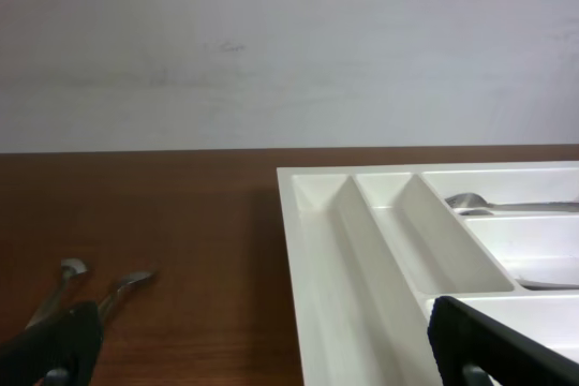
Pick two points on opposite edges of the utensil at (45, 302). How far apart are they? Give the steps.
True size ≈ 7.7 cm
Edges: (25, 327), (79, 260)
Size in the image = √((79 − 25)² + (327 − 260)²) = 86 px
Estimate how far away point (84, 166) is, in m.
0.57
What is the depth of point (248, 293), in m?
0.33
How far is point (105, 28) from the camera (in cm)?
52.6
